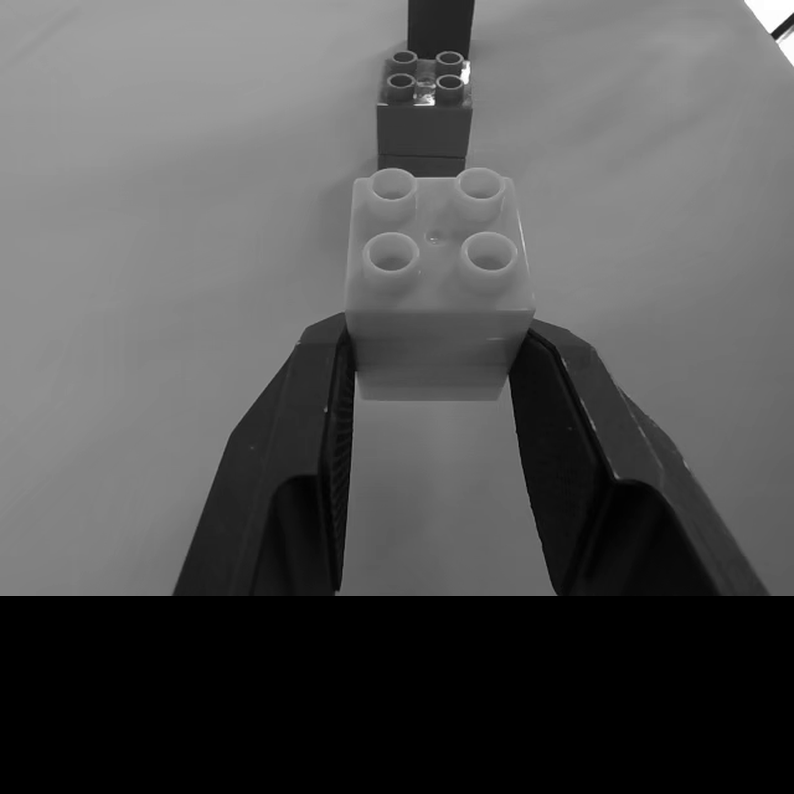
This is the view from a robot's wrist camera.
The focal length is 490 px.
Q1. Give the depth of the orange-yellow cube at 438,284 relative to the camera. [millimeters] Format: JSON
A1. {"result_mm": 85}

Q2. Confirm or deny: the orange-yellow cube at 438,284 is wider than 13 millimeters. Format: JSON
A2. {"result": true}

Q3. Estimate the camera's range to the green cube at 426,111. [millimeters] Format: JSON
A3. {"result_mm": 171}

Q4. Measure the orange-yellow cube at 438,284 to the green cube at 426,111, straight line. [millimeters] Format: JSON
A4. {"result_mm": 107}

